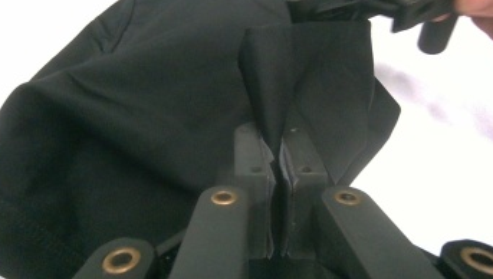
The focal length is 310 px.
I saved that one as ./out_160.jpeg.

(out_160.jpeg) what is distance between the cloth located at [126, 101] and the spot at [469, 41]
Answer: roughly 42.0 cm
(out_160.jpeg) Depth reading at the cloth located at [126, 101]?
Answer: The camera is 15.4 cm from the cloth located at [126, 101].
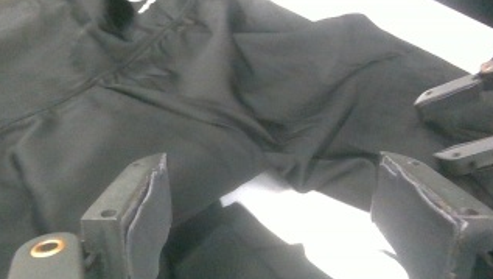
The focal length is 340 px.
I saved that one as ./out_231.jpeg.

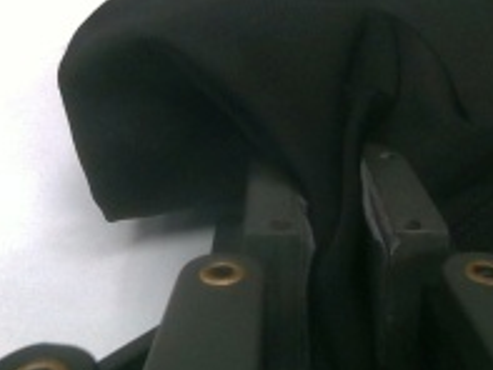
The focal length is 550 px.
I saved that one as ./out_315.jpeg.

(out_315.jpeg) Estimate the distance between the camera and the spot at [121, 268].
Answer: 12.5 cm from the camera.
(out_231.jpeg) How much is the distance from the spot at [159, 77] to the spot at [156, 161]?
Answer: About 16.8 cm apart.
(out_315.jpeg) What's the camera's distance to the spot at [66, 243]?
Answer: That's 12.7 cm.
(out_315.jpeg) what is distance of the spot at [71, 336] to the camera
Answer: 11.7 cm.
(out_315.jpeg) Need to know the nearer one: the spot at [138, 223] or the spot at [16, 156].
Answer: Closer: the spot at [138, 223]
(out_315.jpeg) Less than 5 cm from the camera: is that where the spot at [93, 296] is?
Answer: No.
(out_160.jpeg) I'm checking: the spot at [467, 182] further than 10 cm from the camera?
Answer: Yes.
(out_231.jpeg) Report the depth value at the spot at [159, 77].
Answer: Around 25.0 cm.
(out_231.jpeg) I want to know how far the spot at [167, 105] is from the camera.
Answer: Estimated at 23.4 cm.
